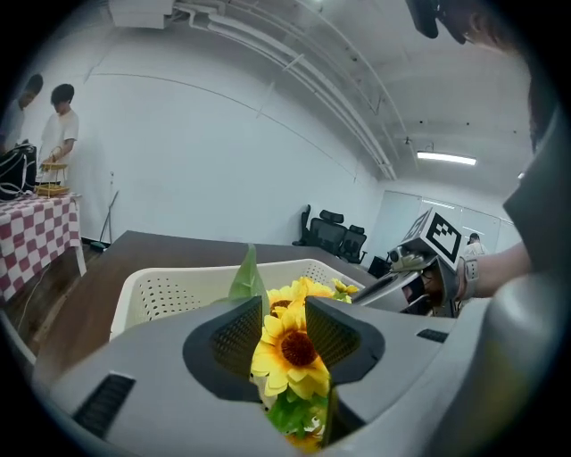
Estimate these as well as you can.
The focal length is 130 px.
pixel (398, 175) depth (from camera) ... 282.7 cm
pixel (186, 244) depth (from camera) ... 46.9 cm
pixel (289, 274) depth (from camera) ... 28.2 cm
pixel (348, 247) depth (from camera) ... 258.2 cm
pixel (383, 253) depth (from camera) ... 300.6 cm
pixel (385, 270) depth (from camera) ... 243.1 cm
